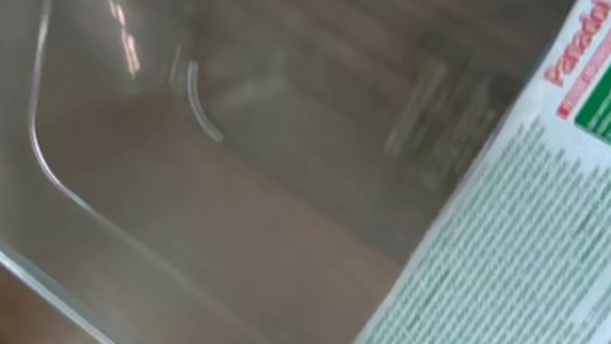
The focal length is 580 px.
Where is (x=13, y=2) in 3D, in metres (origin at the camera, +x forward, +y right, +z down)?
(0.263, -0.133, -0.077)

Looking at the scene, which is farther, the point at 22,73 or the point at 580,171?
the point at 22,73

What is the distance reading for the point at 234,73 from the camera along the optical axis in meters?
0.22

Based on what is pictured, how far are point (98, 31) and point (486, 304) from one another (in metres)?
0.19

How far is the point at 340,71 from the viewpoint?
0.673 feet

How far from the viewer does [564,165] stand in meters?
0.14

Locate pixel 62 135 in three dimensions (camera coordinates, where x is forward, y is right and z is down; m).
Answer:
(0.273, -0.116, -0.017)

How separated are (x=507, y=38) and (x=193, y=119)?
4.86 inches

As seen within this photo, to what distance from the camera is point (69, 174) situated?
27.8cm

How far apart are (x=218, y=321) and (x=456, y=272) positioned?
151 millimetres

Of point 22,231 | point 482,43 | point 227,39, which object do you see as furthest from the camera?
point 22,231

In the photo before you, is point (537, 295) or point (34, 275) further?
point (34, 275)

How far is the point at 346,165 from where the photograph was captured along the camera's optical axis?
214mm

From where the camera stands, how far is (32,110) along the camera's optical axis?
0.907 feet

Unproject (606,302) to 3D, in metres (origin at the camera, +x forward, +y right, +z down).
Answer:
(0.133, 0.070, 0.030)

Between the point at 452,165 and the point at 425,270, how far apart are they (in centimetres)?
6.2

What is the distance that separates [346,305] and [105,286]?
13.5cm

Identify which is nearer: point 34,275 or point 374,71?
point 374,71

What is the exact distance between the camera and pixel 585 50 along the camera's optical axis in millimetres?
139

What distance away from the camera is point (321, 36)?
205 millimetres

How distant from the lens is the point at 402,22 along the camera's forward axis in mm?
192

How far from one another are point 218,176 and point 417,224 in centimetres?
8.4

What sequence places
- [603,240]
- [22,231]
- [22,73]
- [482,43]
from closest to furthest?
[603,240] → [482,43] → [22,73] → [22,231]
